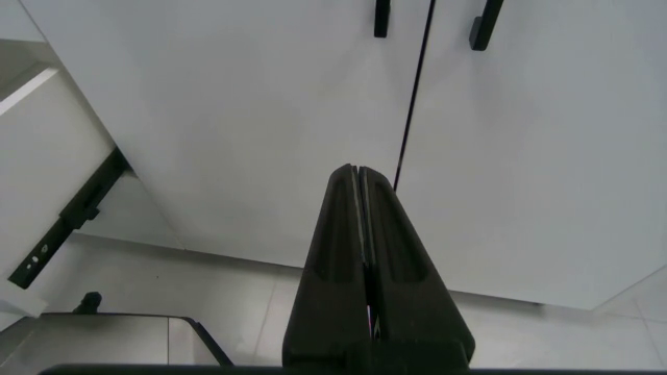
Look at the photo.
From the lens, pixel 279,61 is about 314 mm away.
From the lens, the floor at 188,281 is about 735 mm away.
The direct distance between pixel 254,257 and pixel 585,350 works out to 668 mm.
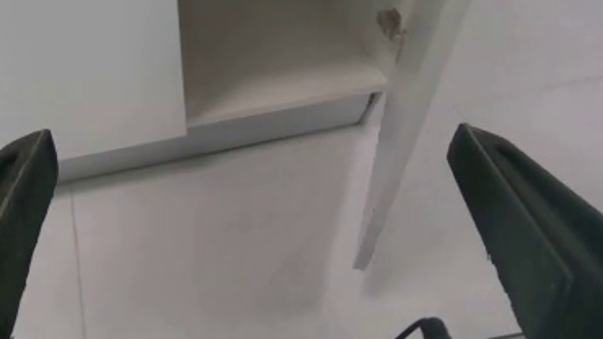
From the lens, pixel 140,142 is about 822 mm away.
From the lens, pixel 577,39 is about 1367 mm away.
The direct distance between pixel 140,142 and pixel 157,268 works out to 197 mm.
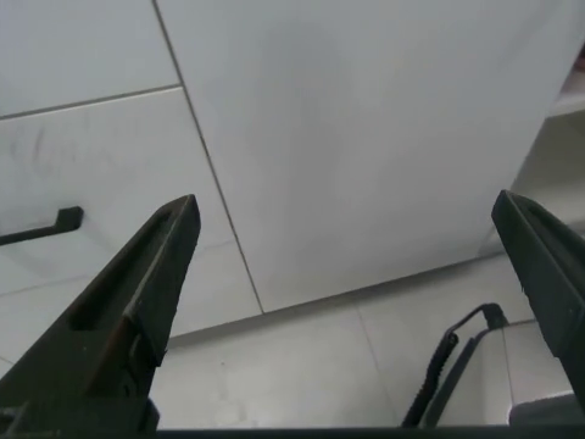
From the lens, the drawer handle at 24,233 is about 380 mm away.
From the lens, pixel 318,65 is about 329 mm away.
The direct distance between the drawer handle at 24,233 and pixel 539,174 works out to 818 mm.
